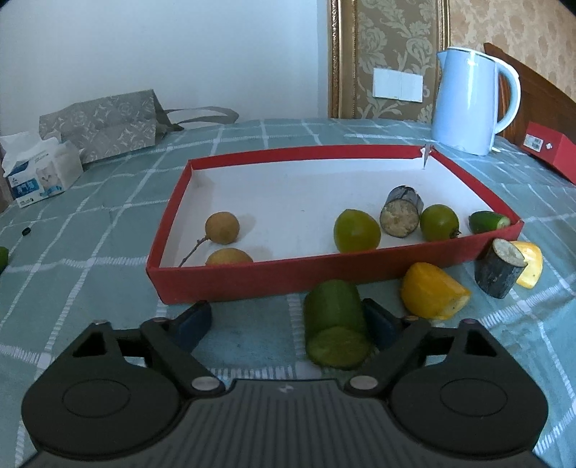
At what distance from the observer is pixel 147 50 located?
1.810 feet

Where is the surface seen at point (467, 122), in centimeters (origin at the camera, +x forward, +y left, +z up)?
(42.9, -37.6, 24.5)

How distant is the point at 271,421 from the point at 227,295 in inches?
4.76

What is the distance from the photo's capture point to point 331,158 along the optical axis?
0.32 meters

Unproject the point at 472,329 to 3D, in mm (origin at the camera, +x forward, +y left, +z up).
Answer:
(76, -66, -32)

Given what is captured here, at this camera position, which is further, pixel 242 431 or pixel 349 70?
pixel 349 70

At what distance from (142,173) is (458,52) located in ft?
2.10

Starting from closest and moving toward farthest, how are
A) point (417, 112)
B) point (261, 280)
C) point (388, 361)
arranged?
point (388, 361), point (261, 280), point (417, 112)

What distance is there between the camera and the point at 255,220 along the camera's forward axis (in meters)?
0.24

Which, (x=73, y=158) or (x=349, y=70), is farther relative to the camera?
(x=349, y=70)

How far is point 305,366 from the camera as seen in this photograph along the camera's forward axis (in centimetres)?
13.1

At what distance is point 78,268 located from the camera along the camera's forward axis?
191 millimetres

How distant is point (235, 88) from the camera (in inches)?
26.58

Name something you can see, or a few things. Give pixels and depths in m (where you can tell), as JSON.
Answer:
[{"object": "shallow red box", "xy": [280, 277], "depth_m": 0.158}, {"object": "grey bag", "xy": [104, 124], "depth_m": 0.407}, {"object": "tissue pack", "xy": [43, 172]}, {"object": "cucumber chunk", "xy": [335, 321], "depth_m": 0.120}, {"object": "light blue kettle", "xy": [468, 100], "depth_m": 0.407}, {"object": "lemon wedge", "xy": [432, 291], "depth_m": 0.142}]

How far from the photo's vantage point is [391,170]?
32.4 centimetres

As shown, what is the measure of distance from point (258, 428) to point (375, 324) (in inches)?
3.41

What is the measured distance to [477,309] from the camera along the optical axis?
0.15 meters

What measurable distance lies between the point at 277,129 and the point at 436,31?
0.64 metres
